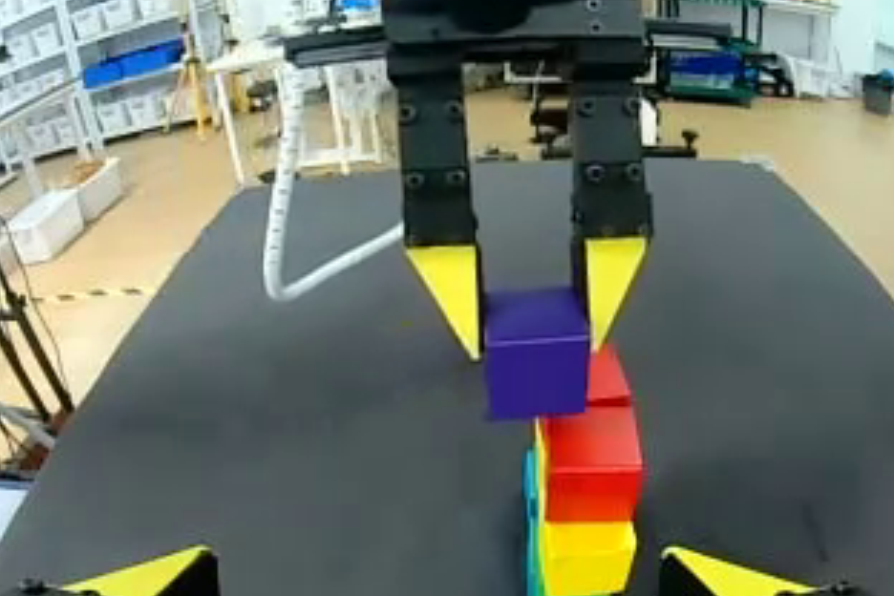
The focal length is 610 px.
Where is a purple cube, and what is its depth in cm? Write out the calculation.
Pixel: (534, 330)
Edges: (537, 290), (537, 416)
Apparent size = 416 - 290 = 126 px
Real size ≈ 4.0 cm
Depth = focal length · real size / apparent size = 610 · 4.0 / 126 = 19.4 cm
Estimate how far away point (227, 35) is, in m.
3.85
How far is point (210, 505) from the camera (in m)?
0.33
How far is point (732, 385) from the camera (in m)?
0.38
